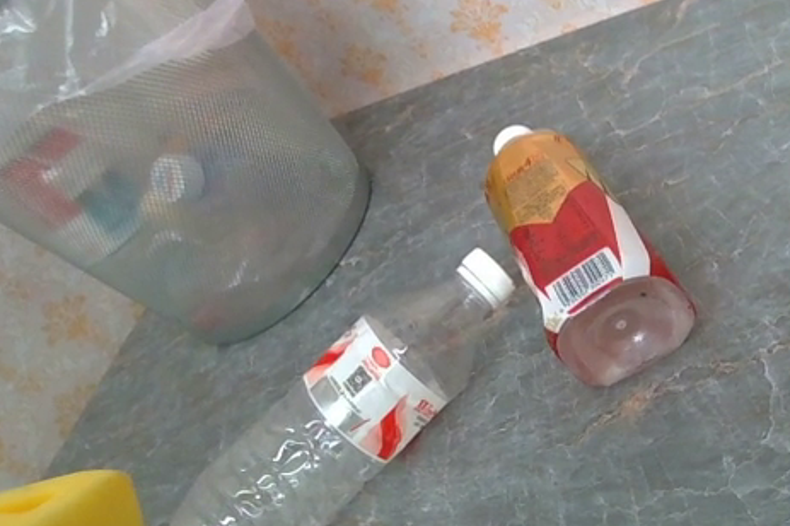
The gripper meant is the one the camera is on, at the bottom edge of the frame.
- State the distance between the gripper fingertips and the red-white label at 367,395.
- 25.2 centimetres
- Determine if the end effector, advanced 28 centimetres along its pointing direction, would still be short of the red-labelled bottle at 618,309. Yes or no?
- No
- Side offset from my fingertips to the red-labelled bottle at 618,309?
- Right: 6.6 centimetres
